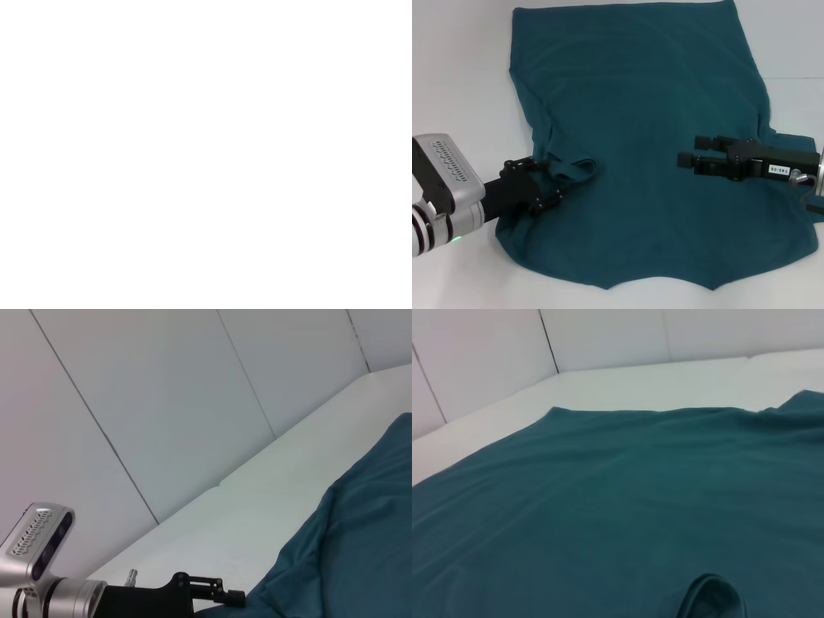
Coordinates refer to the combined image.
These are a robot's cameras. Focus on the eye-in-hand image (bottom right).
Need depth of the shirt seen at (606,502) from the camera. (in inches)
16.3 in

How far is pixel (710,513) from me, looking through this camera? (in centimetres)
35.4 cm

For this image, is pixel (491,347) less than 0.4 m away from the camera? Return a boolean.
false

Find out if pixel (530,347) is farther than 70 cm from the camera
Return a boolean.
true

